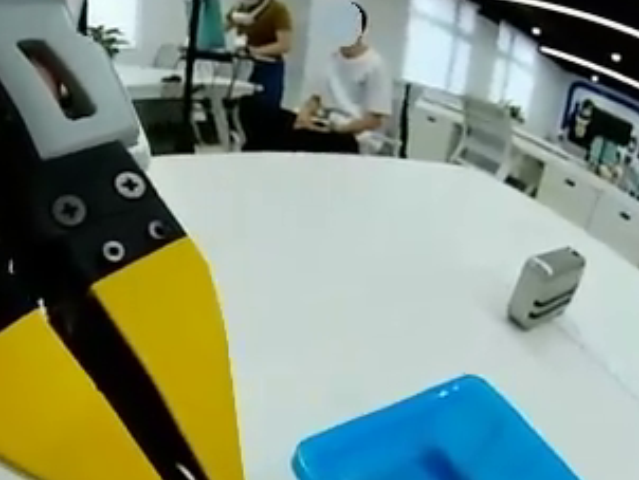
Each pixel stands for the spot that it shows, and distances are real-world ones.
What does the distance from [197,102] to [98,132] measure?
2.202 meters

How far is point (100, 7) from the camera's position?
335.3cm

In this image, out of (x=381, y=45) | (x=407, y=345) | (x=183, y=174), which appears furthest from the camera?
(x=381, y=45)

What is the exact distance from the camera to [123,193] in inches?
2.75

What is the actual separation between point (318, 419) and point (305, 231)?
0.267 meters

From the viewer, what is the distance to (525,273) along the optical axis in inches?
15.42

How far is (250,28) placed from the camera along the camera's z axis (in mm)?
2387

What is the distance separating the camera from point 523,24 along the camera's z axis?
5005 millimetres

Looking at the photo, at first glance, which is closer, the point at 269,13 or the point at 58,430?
the point at 58,430

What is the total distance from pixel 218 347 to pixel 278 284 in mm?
303

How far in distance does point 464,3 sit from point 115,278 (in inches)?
228.78

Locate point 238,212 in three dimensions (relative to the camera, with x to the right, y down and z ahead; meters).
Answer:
(-0.090, -0.031, 0.498)

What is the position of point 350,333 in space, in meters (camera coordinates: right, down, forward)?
(0.024, 0.068, 0.328)

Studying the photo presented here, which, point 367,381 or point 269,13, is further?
point 269,13

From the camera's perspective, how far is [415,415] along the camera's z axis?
191 mm

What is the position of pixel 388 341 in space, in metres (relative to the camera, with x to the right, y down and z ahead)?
(0.053, 0.073, 0.328)

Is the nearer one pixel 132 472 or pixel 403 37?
pixel 132 472

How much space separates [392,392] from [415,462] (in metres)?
0.062

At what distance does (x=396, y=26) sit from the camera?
3690 mm

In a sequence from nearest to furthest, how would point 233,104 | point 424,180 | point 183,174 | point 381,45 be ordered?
1. point 183,174
2. point 424,180
3. point 233,104
4. point 381,45

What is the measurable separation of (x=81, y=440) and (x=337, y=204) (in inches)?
21.61

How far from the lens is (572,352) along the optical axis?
38.9 cm

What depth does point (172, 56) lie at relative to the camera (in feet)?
11.001
